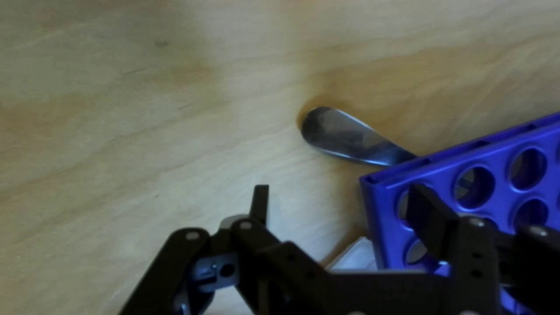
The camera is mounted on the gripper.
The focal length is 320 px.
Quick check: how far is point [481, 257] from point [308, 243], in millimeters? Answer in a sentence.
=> The distance from point [481, 257] to point [308, 243] is 131 mm.
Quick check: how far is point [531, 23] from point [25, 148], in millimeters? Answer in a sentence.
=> The distance from point [531, 23] to point [25, 148] is 283 mm.
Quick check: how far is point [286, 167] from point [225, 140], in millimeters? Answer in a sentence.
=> The distance from point [286, 167] to point [225, 140] is 39 mm.
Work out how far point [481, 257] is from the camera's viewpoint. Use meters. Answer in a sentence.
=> The camera sees point [481, 257] at a depth of 0.093 m.
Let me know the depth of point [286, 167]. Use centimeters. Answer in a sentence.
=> Along the camera's viewing axis, point [286, 167] is 19.0 cm out.
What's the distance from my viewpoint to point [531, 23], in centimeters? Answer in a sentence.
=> In this image, the depth of point [531, 23] is roughly 18.5 cm.
